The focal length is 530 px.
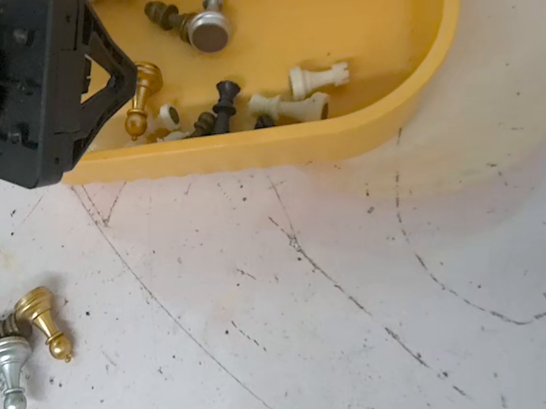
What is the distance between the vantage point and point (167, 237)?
0.298 m

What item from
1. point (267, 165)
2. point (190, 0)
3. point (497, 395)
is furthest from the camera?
point (190, 0)

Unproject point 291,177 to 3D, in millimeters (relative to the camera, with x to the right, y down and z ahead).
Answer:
(6, -13, 295)

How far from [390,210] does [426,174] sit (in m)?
0.022

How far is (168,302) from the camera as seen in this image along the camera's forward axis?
288 mm

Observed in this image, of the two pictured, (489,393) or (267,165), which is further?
(267,165)

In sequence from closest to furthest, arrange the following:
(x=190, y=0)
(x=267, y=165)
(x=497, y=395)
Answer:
1. (x=497, y=395)
2. (x=267, y=165)
3. (x=190, y=0)

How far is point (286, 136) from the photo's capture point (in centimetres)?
22.9

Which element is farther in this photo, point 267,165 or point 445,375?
point 267,165

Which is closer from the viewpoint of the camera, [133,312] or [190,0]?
[133,312]

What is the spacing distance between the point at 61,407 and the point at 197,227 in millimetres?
123

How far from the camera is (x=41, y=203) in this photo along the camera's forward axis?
319 mm

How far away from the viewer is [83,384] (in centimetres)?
28.2

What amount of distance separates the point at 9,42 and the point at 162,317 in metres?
0.166

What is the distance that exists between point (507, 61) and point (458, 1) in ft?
0.233

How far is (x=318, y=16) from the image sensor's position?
1.026ft

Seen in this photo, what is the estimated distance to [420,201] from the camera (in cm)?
28.1

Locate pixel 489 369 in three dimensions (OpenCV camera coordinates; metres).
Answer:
(0.083, 0.064, 0.258)

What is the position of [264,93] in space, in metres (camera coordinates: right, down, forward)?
(-0.007, -0.057, 0.307)

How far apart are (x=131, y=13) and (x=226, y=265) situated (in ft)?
0.558

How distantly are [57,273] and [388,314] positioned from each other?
0.593 feet

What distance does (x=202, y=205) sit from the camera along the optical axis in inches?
11.80

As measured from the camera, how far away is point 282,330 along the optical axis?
274 mm
